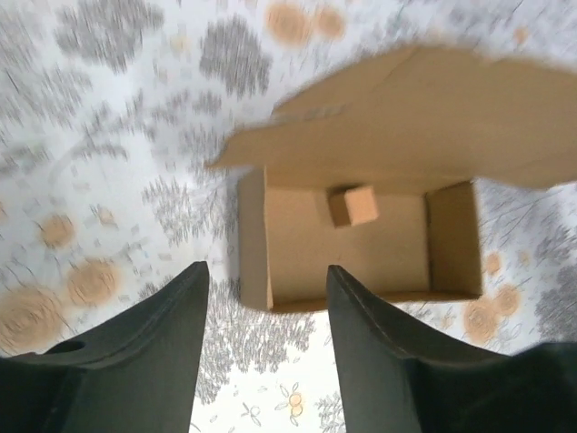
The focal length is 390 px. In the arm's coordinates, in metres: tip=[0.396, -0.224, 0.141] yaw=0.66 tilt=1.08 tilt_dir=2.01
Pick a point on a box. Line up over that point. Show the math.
Box: at (432, 117)
Going straight down, the gripper lands at: (199, 278)
Error right in the picture ≈ 0.073 m
Error up in the picture ≈ 0.070 m
Picture right, in the arm's axes = (cos(yaw), sin(yaw)) = (cos(0.66), sin(0.66)) = (0.790, 0.613)
Picture up, in the arm's axes = (-sin(yaw), cos(yaw)) = (-0.613, 0.790)
Move = error right × picture right + error up × picture up = 0.073 × (0.790, 0.613) + 0.070 × (-0.613, 0.790) = (0.015, 0.100) m
Goal = tip + move = (0.396, -0.224) + (0.015, 0.100) = (0.411, -0.124) m
Length of the move = √(0.015² + 0.100²) = 0.101 m
Lined up already (within 0.02 m)? 0.101 ≥ 0.02, so no
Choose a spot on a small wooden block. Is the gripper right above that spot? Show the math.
Small wooden block: at (352, 202)
Going straight down, the gripper lands at: (199, 278)
Error right in the picture ≈ 0.110 m
Error up in the picture ≈ 0.058 m
Picture right, in the arm's axes = (cos(yaw), sin(yaw)) = (cos(0.66), sin(0.66)) = (0.790, 0.613)
Picture up, in the arm's axes = (-sin(yaw), cos(yaw)) = (-0.613, 0.790)
Move = error right × picture right + error up × picture up = 0.110 × (0.790, 0.613) + 0.058 × (-0.613, 0.790) = (0.051, 0.113) m
Goal = tip + move = (0.396, -0.224) + (0.051, 0.113) = (0.447, -0.111) m
Length of the move = √(0.051² + 0.113²) = 0.124 m
Lined up (within 0.02 m)? 0.124 ≥ 0.02, so no
